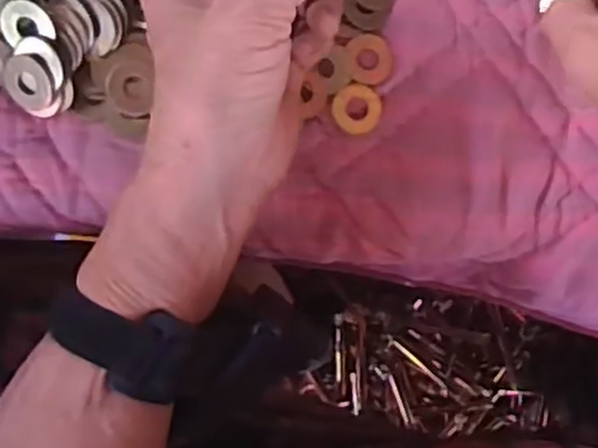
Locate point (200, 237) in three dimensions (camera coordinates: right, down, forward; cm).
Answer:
(-3.7, 0.6, 28.3)

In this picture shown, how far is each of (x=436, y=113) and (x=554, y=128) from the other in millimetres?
63

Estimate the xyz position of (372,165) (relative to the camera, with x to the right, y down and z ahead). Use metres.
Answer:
(0.037, -0.029, 0.353)

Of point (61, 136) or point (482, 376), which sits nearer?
point (61, 136)

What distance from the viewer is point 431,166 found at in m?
0.353

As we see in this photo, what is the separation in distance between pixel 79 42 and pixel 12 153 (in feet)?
0.196

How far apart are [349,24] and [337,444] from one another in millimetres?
247

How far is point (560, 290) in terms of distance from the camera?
382mm

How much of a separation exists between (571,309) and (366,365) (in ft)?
1.268

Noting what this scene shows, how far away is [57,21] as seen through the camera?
336mm

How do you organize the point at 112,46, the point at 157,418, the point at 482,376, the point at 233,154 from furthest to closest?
the point at 482,376, the point at 112,46, the point at 157,418, the point at 233,154

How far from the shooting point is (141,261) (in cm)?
27.9

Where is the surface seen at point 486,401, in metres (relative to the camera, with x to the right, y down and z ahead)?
(0.198, 0.188, 0.735)

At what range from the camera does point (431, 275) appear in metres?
0.441

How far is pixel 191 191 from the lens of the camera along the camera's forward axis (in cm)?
27.2

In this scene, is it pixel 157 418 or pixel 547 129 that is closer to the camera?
pixel 157 418

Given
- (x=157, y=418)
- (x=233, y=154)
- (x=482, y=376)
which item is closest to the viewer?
(x=233, y=154)

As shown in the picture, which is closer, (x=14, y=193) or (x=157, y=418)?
(x=157, y=418)

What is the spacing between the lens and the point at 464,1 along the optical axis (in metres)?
0.360

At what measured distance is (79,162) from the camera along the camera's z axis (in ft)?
1.150

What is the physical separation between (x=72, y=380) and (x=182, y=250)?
0.210ft

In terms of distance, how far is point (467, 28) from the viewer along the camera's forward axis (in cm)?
35.9

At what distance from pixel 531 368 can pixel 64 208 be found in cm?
56.0
